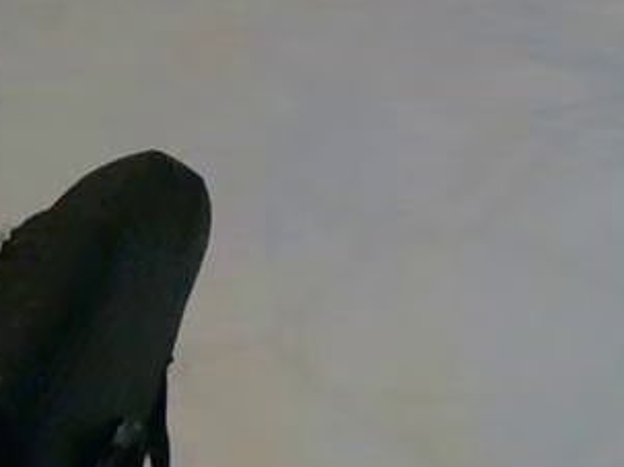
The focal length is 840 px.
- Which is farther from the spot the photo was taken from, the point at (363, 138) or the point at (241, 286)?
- the point at (363, 138)
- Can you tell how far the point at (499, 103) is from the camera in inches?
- roughly 18.2 inches
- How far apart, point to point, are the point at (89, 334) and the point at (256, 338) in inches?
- roughly 11.0 inches
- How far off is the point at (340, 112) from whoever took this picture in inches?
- roughly 18.6 inches
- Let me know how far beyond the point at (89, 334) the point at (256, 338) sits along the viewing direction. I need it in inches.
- roughly 10.9 inches
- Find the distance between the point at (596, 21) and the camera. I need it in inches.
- roughly 20.6 inches
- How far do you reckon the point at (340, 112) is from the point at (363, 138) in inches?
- roughly 1.3 inches
